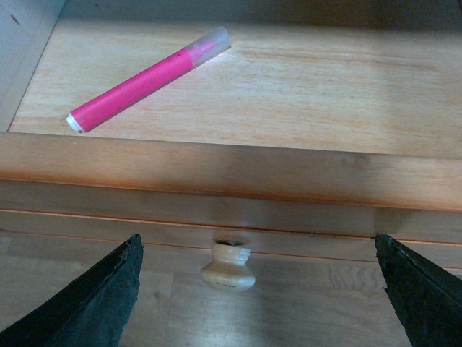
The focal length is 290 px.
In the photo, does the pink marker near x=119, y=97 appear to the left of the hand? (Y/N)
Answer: Y.
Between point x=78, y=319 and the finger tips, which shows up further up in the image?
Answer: The finger tips.
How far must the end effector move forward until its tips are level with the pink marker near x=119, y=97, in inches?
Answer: 4.6 in.
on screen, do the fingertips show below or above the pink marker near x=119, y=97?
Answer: Below.
